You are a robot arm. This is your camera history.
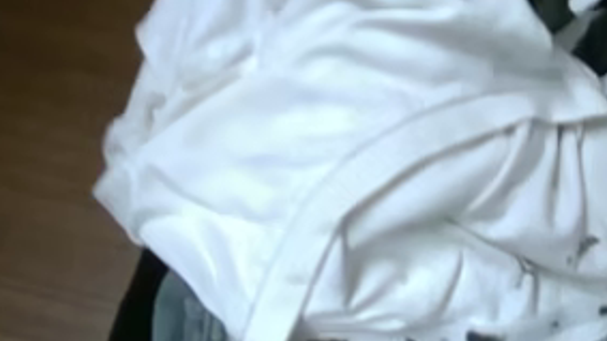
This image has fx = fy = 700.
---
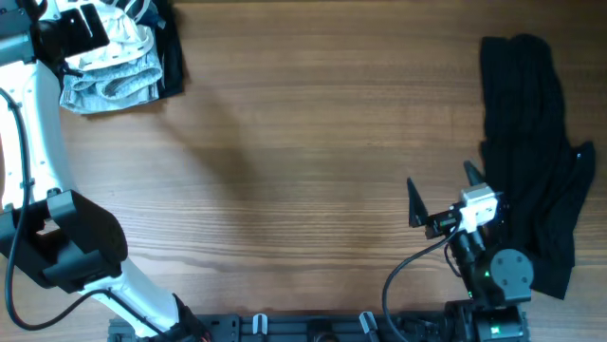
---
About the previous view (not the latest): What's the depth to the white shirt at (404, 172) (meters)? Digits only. 0.223
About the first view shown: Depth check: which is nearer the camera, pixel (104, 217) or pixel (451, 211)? pixel (451, 211)
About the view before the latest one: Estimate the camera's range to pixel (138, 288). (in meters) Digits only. 0.356
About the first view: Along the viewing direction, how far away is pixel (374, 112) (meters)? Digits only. 0.224
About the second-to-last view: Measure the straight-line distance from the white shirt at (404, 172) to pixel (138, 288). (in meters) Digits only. 0.183
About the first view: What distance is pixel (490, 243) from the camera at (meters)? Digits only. 0.236
